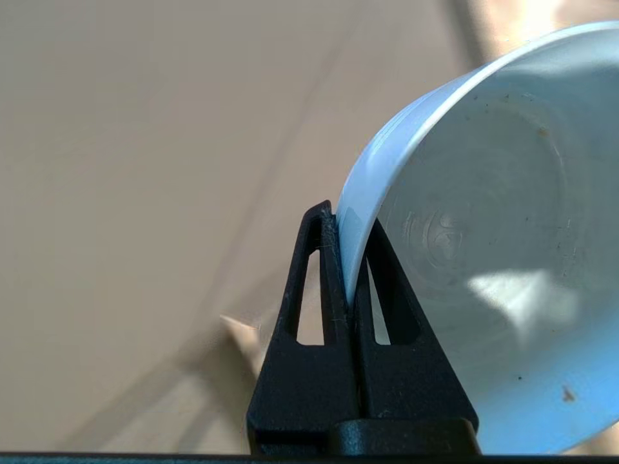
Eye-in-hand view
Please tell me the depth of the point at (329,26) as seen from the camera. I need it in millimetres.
approximately 334 millimetres

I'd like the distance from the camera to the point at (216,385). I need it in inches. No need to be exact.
approximately 10 inches

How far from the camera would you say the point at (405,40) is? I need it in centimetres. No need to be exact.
approximately 41 centimetres

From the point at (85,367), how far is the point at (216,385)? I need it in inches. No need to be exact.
approximately 3 inches

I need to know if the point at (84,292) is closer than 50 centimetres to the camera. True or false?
true

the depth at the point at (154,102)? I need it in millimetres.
approximately 260 millimetres

